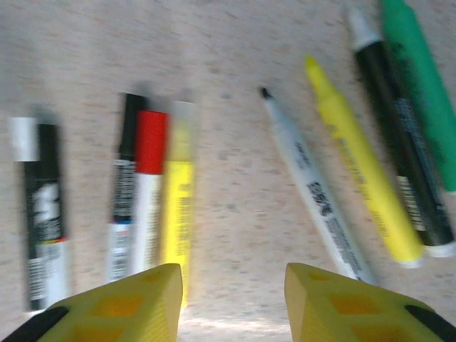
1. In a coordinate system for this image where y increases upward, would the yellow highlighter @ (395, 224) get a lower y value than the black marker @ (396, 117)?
yes
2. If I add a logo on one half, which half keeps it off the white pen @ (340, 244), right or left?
left
